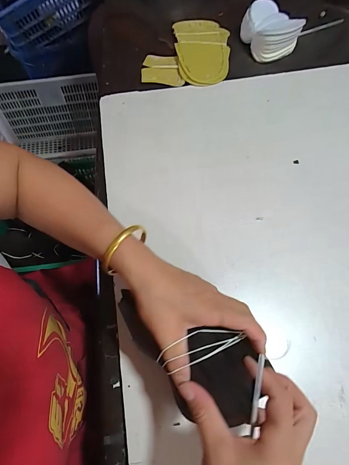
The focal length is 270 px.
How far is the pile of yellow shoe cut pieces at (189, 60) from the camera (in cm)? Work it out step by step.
Opposite edges: (142, 62), (229, 61)
Actual span ≈ 16.7 cm
Apparent span = √((229 - 142)² + (62 - 61)²) = 87 px
Depth = focal length · actual span / apparent span = 270 · 16.7 / 87 = 51.8 cm
